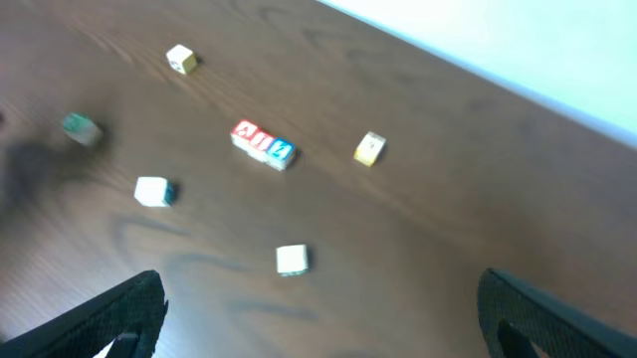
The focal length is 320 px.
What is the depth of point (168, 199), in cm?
44.2
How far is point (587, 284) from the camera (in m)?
0.438
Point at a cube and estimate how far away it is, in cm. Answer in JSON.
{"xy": [153, 189], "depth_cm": 42.1}
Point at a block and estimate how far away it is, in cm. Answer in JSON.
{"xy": [182, 58], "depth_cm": 53.0}
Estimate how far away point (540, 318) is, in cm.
6.8
